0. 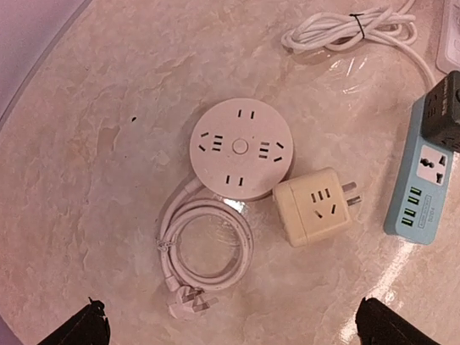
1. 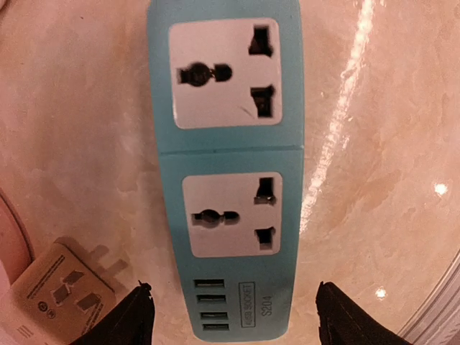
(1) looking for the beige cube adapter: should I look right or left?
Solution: left
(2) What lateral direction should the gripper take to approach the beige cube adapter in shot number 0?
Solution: right
